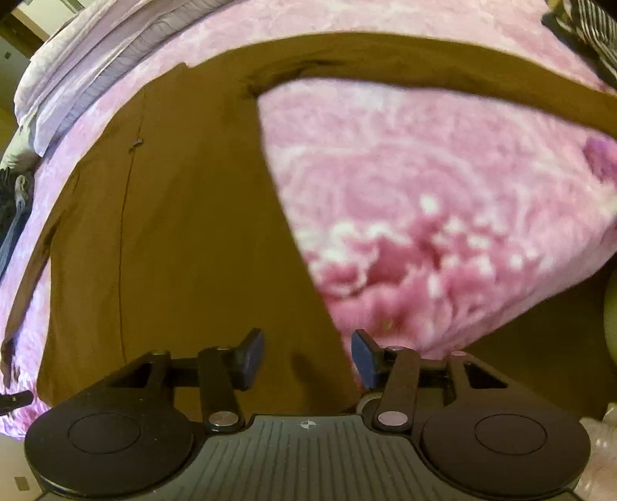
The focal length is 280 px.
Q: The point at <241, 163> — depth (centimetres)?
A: 26.1 cm
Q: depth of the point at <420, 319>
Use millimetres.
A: 189 mm
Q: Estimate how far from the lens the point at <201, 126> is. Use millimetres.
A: 305 mm
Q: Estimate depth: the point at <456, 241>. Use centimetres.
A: 19.0 cm
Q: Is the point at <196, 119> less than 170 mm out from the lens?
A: No
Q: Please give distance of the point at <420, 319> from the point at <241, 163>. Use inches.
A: 8.3 in
